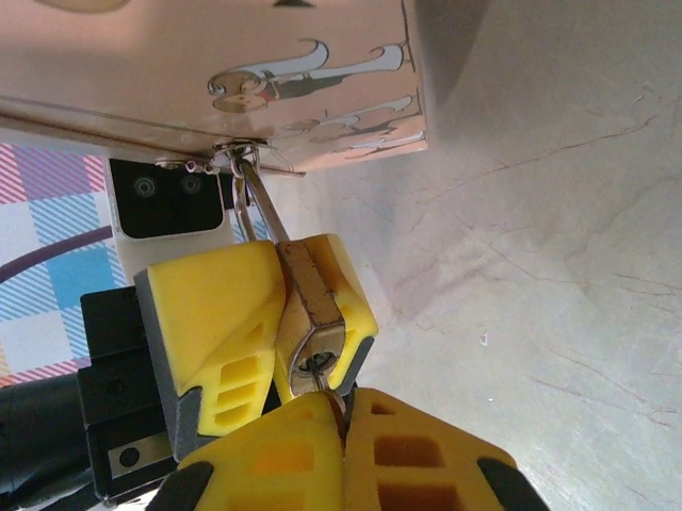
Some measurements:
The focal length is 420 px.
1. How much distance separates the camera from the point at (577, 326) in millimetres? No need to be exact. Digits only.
166
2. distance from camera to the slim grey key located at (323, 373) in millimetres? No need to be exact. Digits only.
102
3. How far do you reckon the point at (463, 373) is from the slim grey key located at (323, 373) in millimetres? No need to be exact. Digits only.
168
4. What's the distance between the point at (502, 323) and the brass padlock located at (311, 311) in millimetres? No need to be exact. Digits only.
149
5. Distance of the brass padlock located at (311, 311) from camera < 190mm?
Yep
